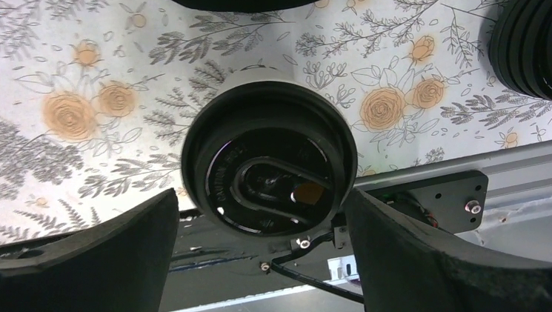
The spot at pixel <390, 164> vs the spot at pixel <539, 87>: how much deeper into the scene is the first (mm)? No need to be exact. around 81 millimeters
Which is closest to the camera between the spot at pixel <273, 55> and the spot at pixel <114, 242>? the spot at pixel <114, 242>
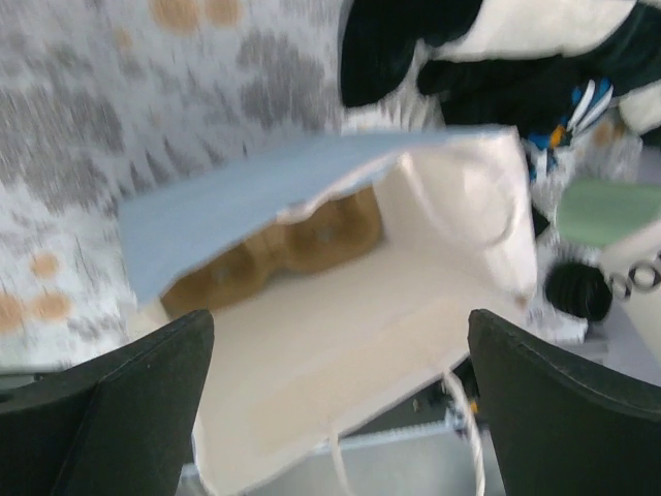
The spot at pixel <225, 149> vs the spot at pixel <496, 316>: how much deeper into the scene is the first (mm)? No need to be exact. around 309 millimeters
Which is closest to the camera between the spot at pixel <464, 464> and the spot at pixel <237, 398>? the spot at pixel <237, 398>
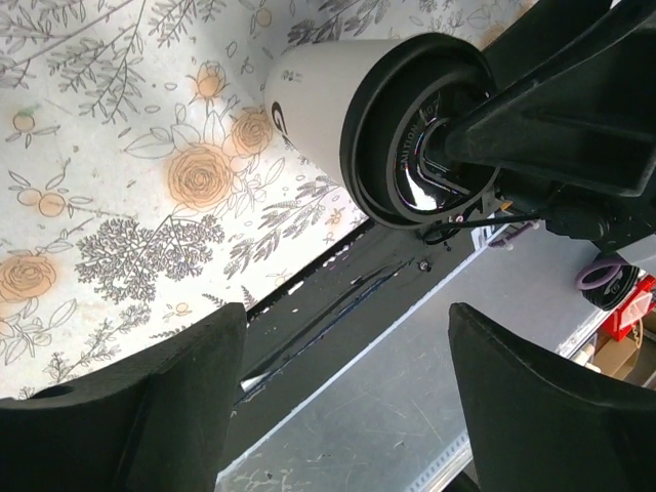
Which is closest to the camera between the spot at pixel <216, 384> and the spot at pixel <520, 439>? the spot at pixel <520, 439>
